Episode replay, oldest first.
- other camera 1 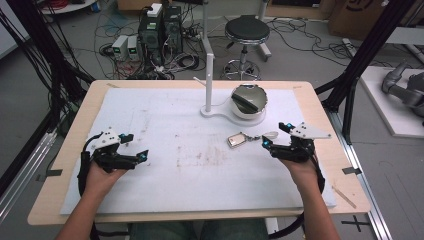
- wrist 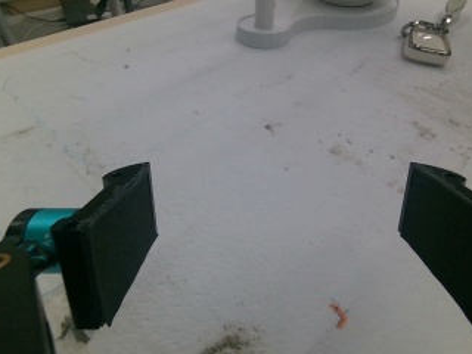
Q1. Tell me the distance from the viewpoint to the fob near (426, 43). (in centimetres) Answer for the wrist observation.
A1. 31.4 cm

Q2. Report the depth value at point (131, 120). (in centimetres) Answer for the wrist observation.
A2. 24.5 cm

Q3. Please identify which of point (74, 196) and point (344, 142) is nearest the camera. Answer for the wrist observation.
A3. point (74, 196)

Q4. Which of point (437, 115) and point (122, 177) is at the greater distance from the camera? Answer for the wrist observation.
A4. point (437, 115)

